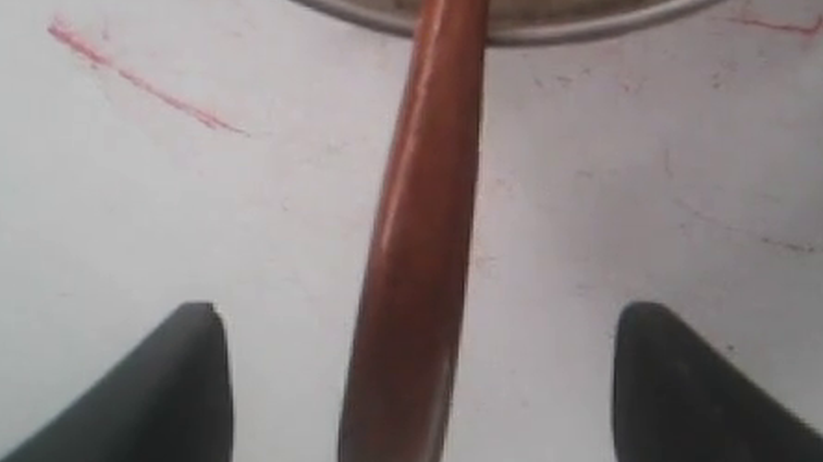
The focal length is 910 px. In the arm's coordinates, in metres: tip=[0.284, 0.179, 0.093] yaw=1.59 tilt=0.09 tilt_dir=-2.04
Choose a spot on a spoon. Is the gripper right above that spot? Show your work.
Spoon: at (418, 230)
Spot straight below the gripper: (427, 388)
Error right in the picture ≈ -0.003 m
Error up in the picture ≈ 0.023 m
Picture right, in the arm's axes = (cos(yaw), sin(yaw)) = (cos(1.59), sin(1.59)) = (-0.019, 1.000)
Picture up, in the arm's axes = (-sin(yaw), cos(yaw)) = (-1.000, -0.019)
Move = error right * picture right + error up * picture up = -0.003 * (-0.019, 1.000) + 0.023 * (-1.000, -0.019) = (-0.023, -0.003) m
Target = tip + move = (0.284, 0.179) + (-0.023, -0.003) = (0.261, 0.176) m
Distance to move = sqrt((-0.023)^2 + (-0.003)^2) = 0.023 m
Lined up (within 0.02 m)? 0.023 >= 0.02, so no
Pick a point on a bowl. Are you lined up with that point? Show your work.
Bowl: at (563, 8)
Spot straight below the gripper: (427, 388)
Error right in the picture ≈ 0.017 m
Error up in the picture ≈ 0.051 m
Picture right, in the arm's axes = (cos(yaw), sin(yaw)) = (cos(1.59), sin(1.59)) = (-0.019, 1.000)
Picture up, in the arm's axes = (-sin(yaw), cos(yaw)) = (-1.000, -0.019)
Move = error right * picture right + error up * picture up = 0.017 * (-0.019, 1.000) + 0.051 * (-1.000, -0.019) = (-0.051, 0.016) m
Target = tip + move = (0.284, 0.179) + (-0.051, 0.016) = (0.233, 0.195) m
Distance to move = sqrt((-0.051)^2 + 0.016^2) = 0.053 m
Lined up (within 0.02 m)? 0.053 >= 0.02, so no
